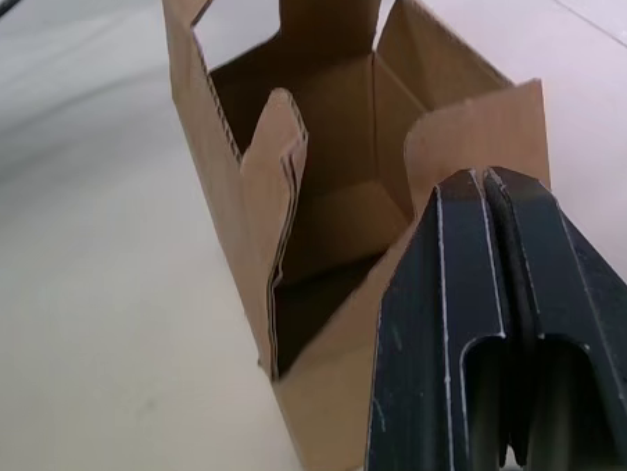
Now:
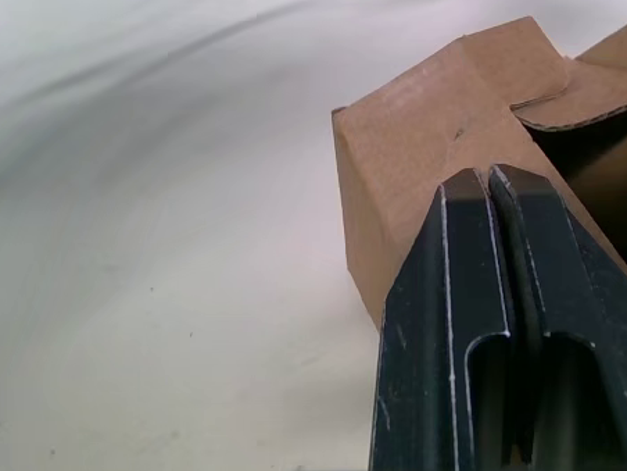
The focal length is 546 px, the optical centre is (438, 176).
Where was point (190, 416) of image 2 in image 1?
[68, 394]
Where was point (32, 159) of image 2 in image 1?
out of view
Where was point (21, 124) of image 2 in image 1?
out of view
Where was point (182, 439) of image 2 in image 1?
[60, 413]
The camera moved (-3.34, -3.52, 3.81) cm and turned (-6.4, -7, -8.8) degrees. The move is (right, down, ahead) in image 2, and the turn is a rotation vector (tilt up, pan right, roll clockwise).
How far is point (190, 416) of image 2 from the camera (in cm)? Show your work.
Match in image 1: (68, 394)
Lens distortion: too large to triangulate
Depth ~ 15.0 cm
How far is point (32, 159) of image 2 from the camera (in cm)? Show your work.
Match in image 1: out of view, so can't triangulate
Depth ~ 20.7 cm
